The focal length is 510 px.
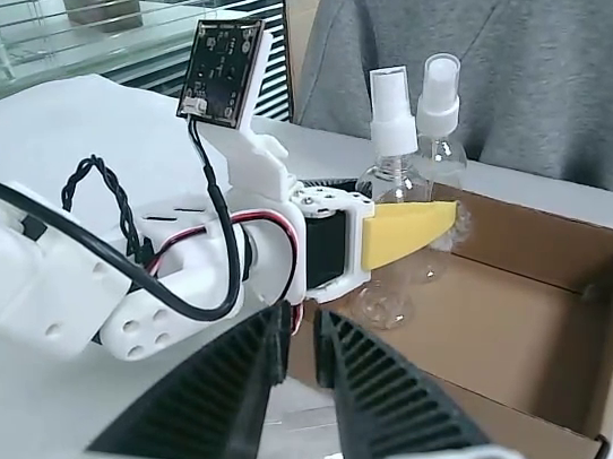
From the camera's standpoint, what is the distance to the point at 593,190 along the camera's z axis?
0.424 metres

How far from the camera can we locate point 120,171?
46.5 centimetres

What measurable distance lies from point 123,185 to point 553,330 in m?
0.349

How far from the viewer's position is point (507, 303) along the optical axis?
0.313 m

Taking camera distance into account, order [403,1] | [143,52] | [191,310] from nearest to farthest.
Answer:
1. [191,310]
2. [403,1]
3. [143,52]

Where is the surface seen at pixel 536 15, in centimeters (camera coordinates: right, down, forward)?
(17.9, -16.6, 39.2)

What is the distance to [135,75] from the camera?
987 mm

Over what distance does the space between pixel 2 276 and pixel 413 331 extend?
219 millimetres

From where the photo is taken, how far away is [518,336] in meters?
0.291

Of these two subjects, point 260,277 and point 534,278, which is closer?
point 260,277

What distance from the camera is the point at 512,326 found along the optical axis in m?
0.298

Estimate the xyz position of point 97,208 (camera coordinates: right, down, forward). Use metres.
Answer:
(-0.165, -0.017, 0.414)

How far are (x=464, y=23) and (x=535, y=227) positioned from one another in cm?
21.5

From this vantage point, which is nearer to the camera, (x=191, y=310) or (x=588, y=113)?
(x=191, y=310)

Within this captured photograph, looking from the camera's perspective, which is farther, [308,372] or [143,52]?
[143,52]

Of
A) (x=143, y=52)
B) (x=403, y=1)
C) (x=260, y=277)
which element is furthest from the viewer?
(x=143, y=52)

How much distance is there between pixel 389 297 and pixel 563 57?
244 millimetres

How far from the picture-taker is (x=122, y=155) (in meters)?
0.490

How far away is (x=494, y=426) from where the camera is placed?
20.6 centimetres

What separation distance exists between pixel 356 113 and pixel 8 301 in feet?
1.370

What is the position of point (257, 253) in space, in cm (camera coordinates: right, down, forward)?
(-2.1, 1.0, 21.6)

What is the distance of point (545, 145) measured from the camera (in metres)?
0.433

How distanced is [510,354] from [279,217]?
165 mm
